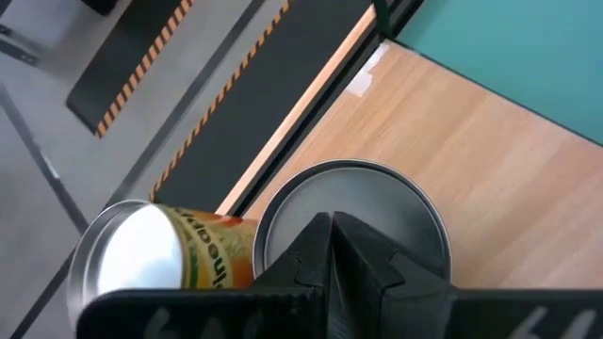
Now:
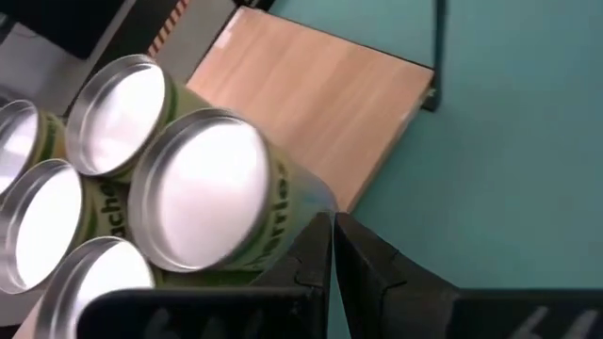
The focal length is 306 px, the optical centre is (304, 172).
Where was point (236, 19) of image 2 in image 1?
[378, 57]
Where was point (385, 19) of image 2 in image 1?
[585, 80]
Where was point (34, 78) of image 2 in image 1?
[53, 32]
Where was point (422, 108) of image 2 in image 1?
out of view
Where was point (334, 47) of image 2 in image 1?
[542, 131]
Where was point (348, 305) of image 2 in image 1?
on the gripper
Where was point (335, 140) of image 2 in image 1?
[547, 274]
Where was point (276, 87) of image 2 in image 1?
[447, 171]
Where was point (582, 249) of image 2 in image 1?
out of view
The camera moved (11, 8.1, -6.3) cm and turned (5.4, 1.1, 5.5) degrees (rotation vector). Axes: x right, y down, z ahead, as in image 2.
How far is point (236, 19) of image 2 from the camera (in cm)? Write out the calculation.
Match in image 1: (378, 57)
Lens distortion: small
Without the rotation = (378, 57) rotated by (-5.4, -1.1, -5.5) degrees = (360, 83)
Parallax in x = 360 - 236 = 124 px
Pixels from centre = 360 - 304 = 56 px
Depth = (focal length * move right - pixels from centre * move ahead) / parallax = (306 * 11 - 56 * (-6.3)) / 124 = (3366 - (-352.8)) / 124 = 3718.8 / 124 = 30.0 cm
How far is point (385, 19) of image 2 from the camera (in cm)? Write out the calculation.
Match in image 1: (585, 80)
Lens distortion: small
Without the rotation = (585, 80) rotated by (-5.4, -1.1, -5.5) degrees = (559, 87)
Parallax in x = 559 - 385 = 174 px
Pixels from centre = 559 - 304 = 255 px
Depth = (focal length * move right - pixels from centre * move ahead) / parallax = (306 * 11 - 255 * (-6.3)) / 174 = (3366 - (-1606.5)) / 174 = 4972.5 / 174 = 28.6 cm
